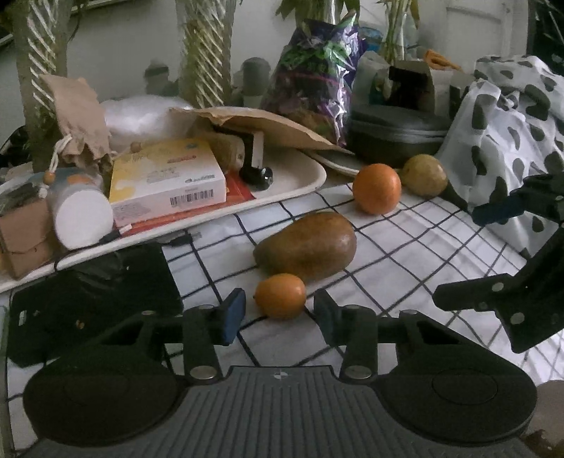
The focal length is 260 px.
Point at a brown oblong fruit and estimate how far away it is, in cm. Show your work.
Location: (316, 247)
Opposite edges: (268, 272), (352, 227)
Apparent size = √((352 − 268)² + (272 − 227)²) = 95 px
Actual size ≈ 6.8 cm
Depth = focal length × actual size ÷ apparent size = 260 × 6.8 ÷ 95 = 18.6 cm
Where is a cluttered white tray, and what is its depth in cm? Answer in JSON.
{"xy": [298, 175], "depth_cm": 29.5}
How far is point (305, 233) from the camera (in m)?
0.18
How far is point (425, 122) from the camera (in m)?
0.32
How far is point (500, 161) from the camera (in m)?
0.25
